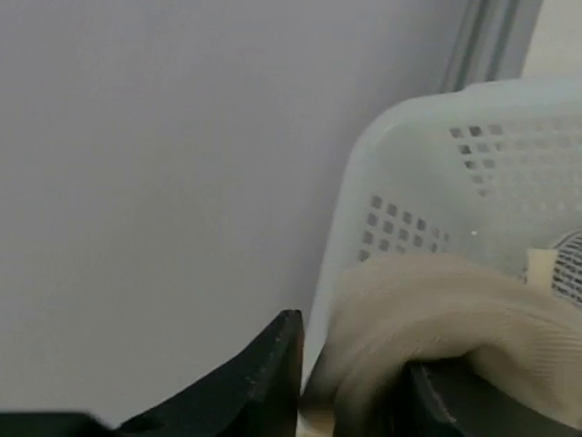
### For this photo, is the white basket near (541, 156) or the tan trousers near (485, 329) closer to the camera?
The tan trousers.

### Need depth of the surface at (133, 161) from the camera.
10.2 inches.

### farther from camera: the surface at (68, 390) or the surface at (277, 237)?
The surface at (277, 237).

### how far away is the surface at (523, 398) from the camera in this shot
4.0 inches.

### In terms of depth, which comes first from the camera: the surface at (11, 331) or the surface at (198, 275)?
The surface at (11, 331).

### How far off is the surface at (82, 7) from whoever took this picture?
9.1 inches.

